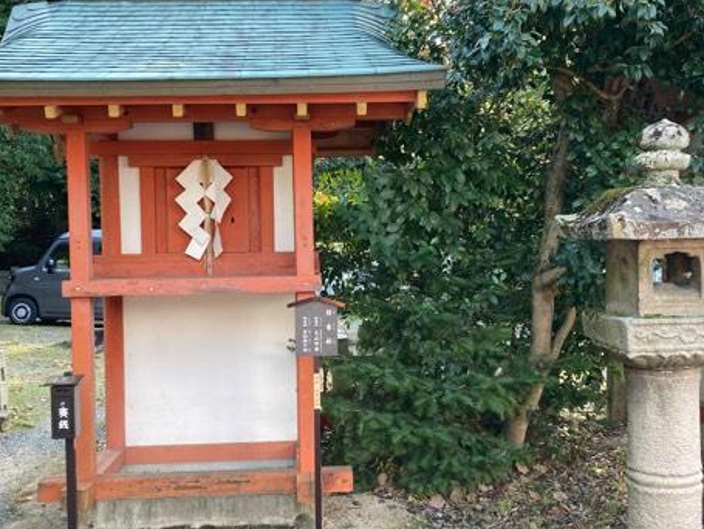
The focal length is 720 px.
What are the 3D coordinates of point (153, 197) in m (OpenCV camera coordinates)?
(-1.44, -0.49, 5.19)

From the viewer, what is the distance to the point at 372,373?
5.13 metres

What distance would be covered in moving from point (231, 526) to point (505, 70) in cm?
358

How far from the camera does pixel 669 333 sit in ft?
11.8

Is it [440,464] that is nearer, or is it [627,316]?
[627,316]

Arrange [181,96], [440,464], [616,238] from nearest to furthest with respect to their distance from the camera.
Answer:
1. [616,238]
2. [181,96]
3. [440,464]

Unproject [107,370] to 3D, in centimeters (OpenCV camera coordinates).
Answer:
(-181, 78, 525)

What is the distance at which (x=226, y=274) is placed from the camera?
5096 mm

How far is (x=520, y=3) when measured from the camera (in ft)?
15.5

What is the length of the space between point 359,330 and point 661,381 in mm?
2407

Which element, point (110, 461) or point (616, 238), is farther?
point (110, 461)

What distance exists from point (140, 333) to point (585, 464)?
3.87 m

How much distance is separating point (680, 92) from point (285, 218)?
3021 mm

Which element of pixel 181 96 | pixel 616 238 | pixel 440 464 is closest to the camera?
pixel 616 238

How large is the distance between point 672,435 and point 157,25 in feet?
14.7

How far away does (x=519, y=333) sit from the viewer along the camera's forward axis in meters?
5.86

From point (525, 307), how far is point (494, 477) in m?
1.35

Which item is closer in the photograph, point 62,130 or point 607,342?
point 607,342

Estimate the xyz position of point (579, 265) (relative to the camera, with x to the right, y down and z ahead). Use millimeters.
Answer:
(1563, 7, 4991)

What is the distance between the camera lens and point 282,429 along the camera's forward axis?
5.41m

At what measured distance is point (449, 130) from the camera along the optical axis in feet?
17.4

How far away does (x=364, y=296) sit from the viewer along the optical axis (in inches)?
219

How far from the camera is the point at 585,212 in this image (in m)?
3.98
